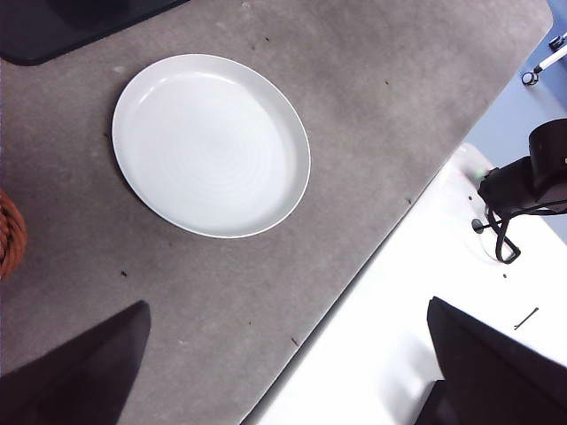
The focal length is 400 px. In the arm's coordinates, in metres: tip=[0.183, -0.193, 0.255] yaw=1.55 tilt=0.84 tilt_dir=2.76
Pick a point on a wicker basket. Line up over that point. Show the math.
Wicker basket: pixel (12, 226)
Where the gripper would land: (184, 361)
Offset right in the picture ≈ -0.122 m
Offset up in the picture ≈ 0.073 m
Picture right, in the arm's axes = (cos(yaw), sin(yaw)) = (cos(1.55), sin(1.55)) = (0.021, 1.000)
Picture up, in the arm's axes = (-sin(yaw), cos(yaw)) = (-1.000, 0.021)
Move = offset right × picture right + offset up × picture up = -0.122 × (0.021, 1.000) + 0.073 × (-1.000, 0.021) = (-0.076, -0.120) m
Target = tip + move = (0.183, -0.193) + (-0.076, -0.120) = (0.107, -0.313) m
Distance to move = √((-0.076)² + (-0.120)²) = 0.142 m
Already lined up (within 0.02 m)? 0.142 ≥ 0.02, so no
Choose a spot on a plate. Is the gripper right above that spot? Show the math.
Plate: pixel (211, 145)
Where the gripper would land: (184, 361)
Offset right in the picture ≈ 0.004 m
Offset up in the picture ≈ 0.196 m
Picture right, in the arm's axes = (cos(yaw), sin(yaw)) = (cos(1.55), sin(1.55)) = (0.021, 1.000)
Picture up, in the arm's axes = (-sin(yaw), cos(yaw)) = (-1.000, 0.021)
Move = offset right × picture right + offset up × picture up = 0.004 × (0.021, 1.000) + 0.196 × (-1.000, 0.021) = (-0.196, 0.008) m
Target = tip + move = (0.183, -0.193) + (-0.196, 0.008) = (-0.013, -0.185) m
Distance to move = √((-0.196)² + 0.008²) = 0.196 m
Lined up (within 0.02 m)? 0.196 ≥ 0.02, so no
